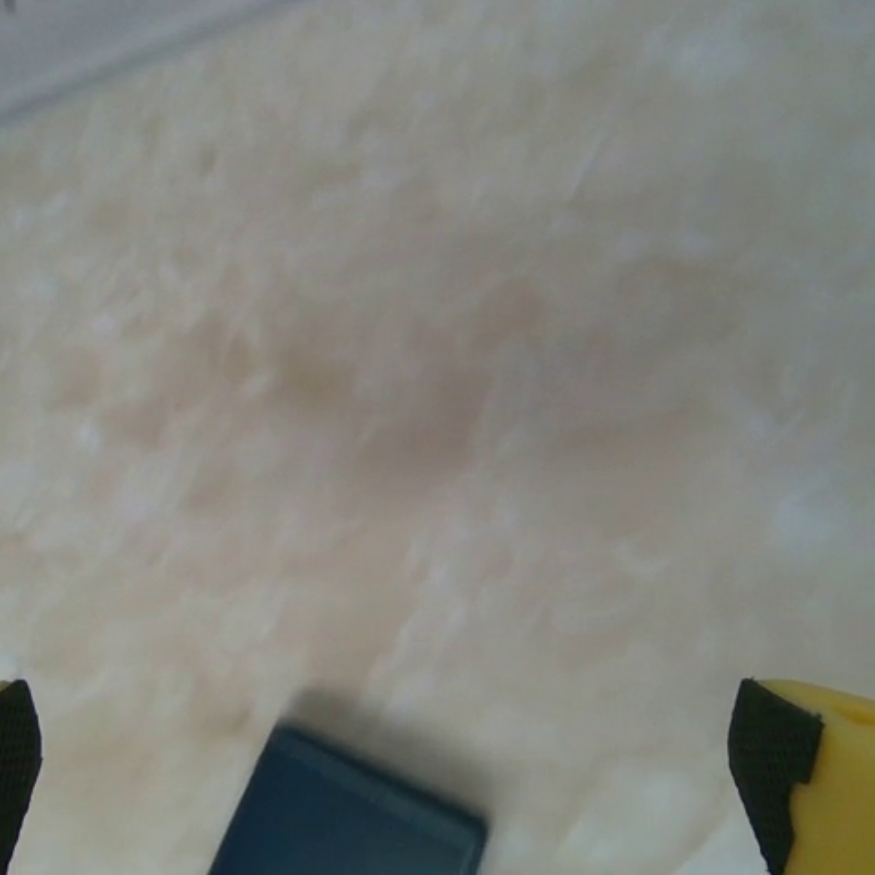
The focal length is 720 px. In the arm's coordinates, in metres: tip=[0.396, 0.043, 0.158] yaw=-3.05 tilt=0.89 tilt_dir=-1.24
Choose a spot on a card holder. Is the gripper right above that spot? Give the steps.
Card holder: at (345, 826)
Where the gripper would land: (518, 735)
Error right in the image ≈ -0.051 m
Error up in the image ≈ -0.024 m
Image right, in the arm's axes = (cos(yaw), sin(yaw)) = (cos(-3.05), sin(-3.05)) = (-0.996, -0.091)
Image up, in the arm's axes = (-sin(yaw), cos(yaw)) = (0.091, -0.996)
Move = error right · image right + error up · image up = -0.051 · (-0.996, -0.091) + (-0.024) · (0.091, -0.996) = (0.049, 0.029) m
Goal = tip + move = (0.396, 0.043) + (0.049, 0.029) = (0.445, 0.072) m
Length of the move = √(0.049² + 0.029²) = 0.057 m
Lined up (within 0.02 m)? 0.057 ≥ 0.02, so no
